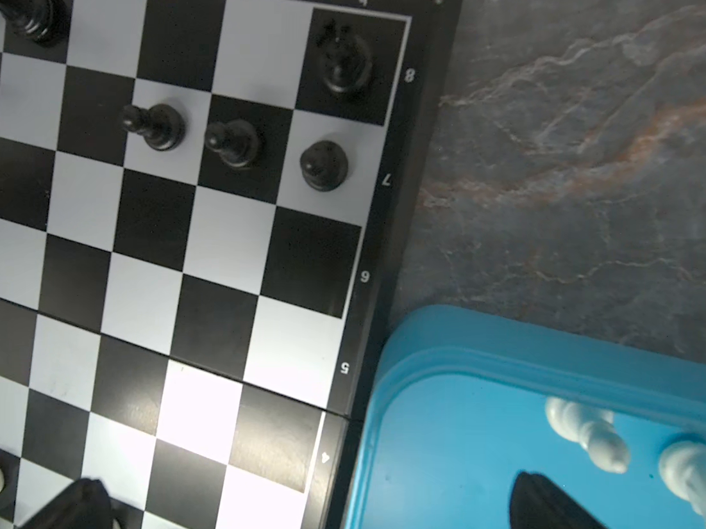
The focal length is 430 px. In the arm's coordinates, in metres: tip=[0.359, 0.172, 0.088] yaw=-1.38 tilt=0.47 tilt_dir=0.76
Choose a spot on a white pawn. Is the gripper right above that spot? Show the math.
White pawn: pixel (580, 423)
Going straight down, the gripper lands at: (349, 391)
Offset right in the image ≈ 0.074 m
Offset up in the image ≈ -0.003 m
Image right, in the arm's axes = (cos(yaw), sin(yaw)) = (cos(-1.38), sin(-1.38)) = (0.190, -0.982)
Image up, in the arm's axes = (-sin(yaw), cos(yaw)) = (0.982, 0.190)
Move = offset right × image right + offset up × image up = 0.074 × (0.190, -0.982) + (-0.003) × (0.982, 0.190) = (0.011, -0.073) m
New position = tip + move = (0.359, 0.172) + (0.011, -0.073) = (0.370, 0.099) m
Distance to move = √(0.011² + (-0.073)²) = 0.074 m
Lined up (within 0.02 m)? 0.074 ≥ 0.02, so no
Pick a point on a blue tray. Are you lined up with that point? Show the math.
Blue tray: pixel (456, 476)
Going straight down, the gripper lands at: (349, 391)
Offset right in the image ≈ 0.038 m
Offset up in the image ≈ -0.033 m
Image right, in the arm's axes = (cos(yaw), sin(yaw)) = (cos(-1.38), sin(-1.38)) = (0.190, -0.982)
Image up, in the arm's axes = (-sin(yaw), cos(yaw)) = (0.982, 0.190)
Move = offset right × image right + offset up × image up = 0.038 × (0.190, -0.982) + (-0.033) × (0.982, 0.190) = (-0.025, -0.044) m
New position = tip + move = (0.359, 0.172) + (-0.025, -0.044) = (0.334, 0.128) m
Distance to move = √((-0.025)² + (-0.044)²) = 0.051 m
Lined up (within 0.02 m)? 0.051 ≥ 0.02, so no
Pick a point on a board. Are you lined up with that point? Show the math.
Board: pixel (110, 309)
Going straight down, the gripper lands at: (349, 391)
Offset right in the image ≈ -0.096 m
Offset up in the image ≈ 0.024 m
Image right, in the arm's axes = (cos(yaw), sin(yaw)) = (cos(-1.38), sin(-1.38)) = (0.190, -0.982)
Image up, in the arm's axes = (-sin(yaw), cos(yaw)) = (0.982, 0.190)
Move = offset right × image right + offset up × image up = -0.096 × (0.190, -0.982) + 0.024 × (0.982, 0.190) = (0.005, 0.099) m
New position = tip + move = (0.359, 0.172) + (0.005, 0.099) = (0.364, 0.271) m
Distance to move = √(0.005² + 0.099²) = 0.099 m
Lined up (within 0.02 m)? 0.099 ≥ 0.02, so no
